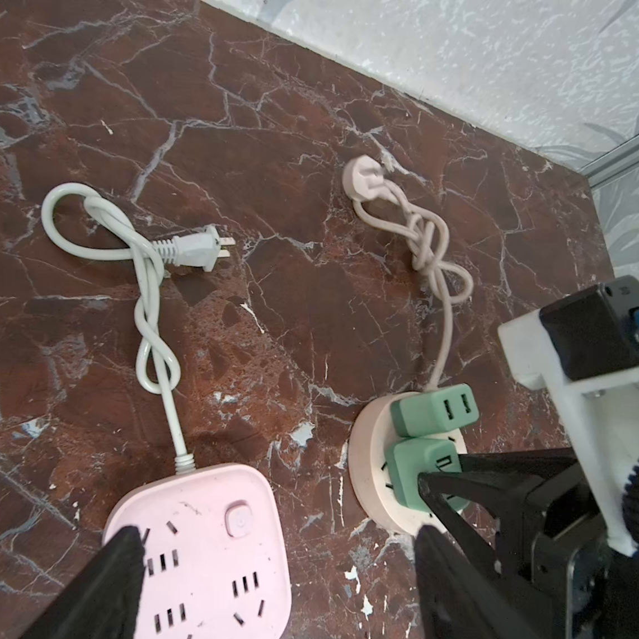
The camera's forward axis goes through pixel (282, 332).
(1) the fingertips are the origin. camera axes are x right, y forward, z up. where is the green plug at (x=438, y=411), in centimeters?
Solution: (11.1, 17.0, 0.0)
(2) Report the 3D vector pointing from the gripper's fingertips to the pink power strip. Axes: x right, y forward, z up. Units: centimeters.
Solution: (-3.6, 11.1, -8.7)
